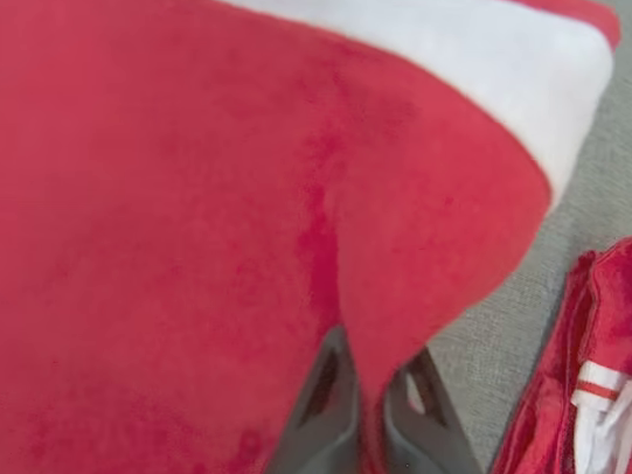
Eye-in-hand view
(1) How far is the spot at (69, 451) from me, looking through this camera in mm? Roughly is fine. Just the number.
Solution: 156
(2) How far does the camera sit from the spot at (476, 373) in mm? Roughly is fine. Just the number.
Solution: 205
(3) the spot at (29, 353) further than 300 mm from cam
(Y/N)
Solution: N
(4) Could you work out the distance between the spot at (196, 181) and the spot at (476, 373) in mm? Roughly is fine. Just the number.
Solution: 119
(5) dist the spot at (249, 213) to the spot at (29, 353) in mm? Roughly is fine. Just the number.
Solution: 71
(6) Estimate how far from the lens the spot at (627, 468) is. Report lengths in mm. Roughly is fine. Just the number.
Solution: 174
